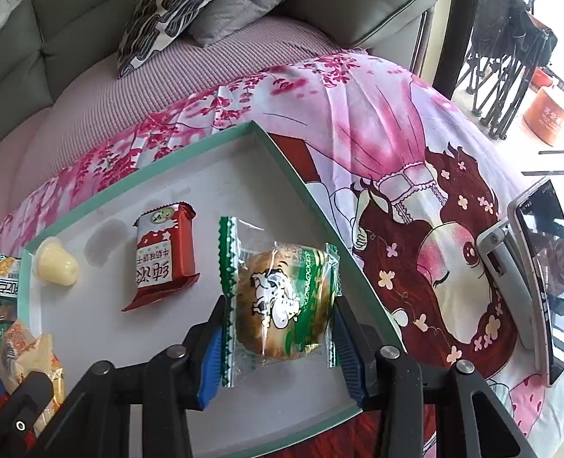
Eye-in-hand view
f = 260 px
> Hey, which is nearer the camera, the spot at <229, 78> or the spot at <352, 233>?
spot at <352, 233>
> Hey, which is nearer the camera, the spot at <119, 243> or the spot at <367, 392>?
spot at <367, 392>
> Hey, which is nearer the camera, the spot at <455, 238> or the spot at <93, 169>?
spot at <455, 238>
> How far back from the lens is the spot at <486, 277>? (Unit: millimetres)
160
> Tell me the distance between the spot at <229, 78> and the spot at <367, 392>. (Unit: millimetres)
393
> The spot at <93, 169> from the spot at <486, 277>, distance? (Unit: millimetres)
434
